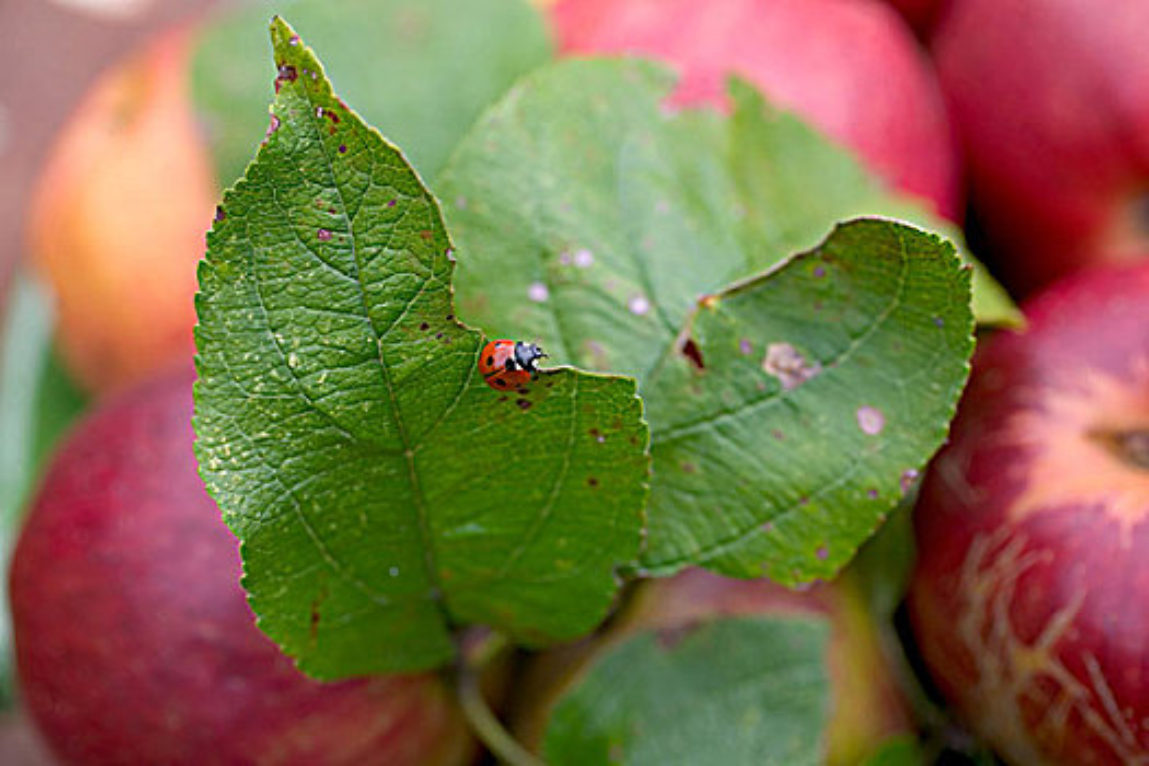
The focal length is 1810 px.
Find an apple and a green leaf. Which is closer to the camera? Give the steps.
Apple: pixel (125, 219), depth ~ 30.3 cm
Green leaf: pixel (392, 414), depth ~ 19.7 cm
Depths: 19.7 < 30.3
Closer: green leaf
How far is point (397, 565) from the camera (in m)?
0.218
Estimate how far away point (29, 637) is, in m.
0.246
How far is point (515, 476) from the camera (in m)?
0.207
